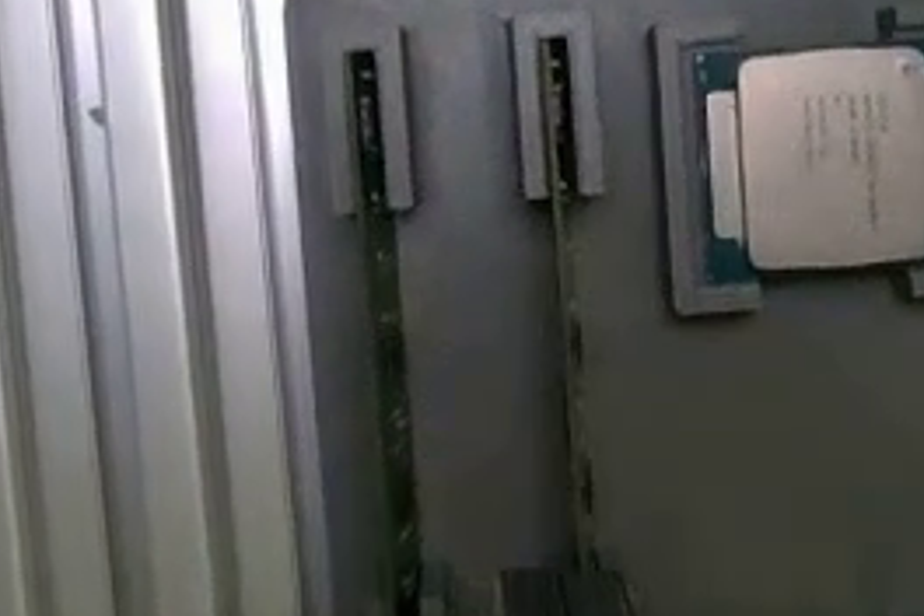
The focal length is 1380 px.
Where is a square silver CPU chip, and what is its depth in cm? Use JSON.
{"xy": [841, 152], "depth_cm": 26.6}
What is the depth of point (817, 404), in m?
0.283
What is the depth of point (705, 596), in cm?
28.5
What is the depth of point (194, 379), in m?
0.288
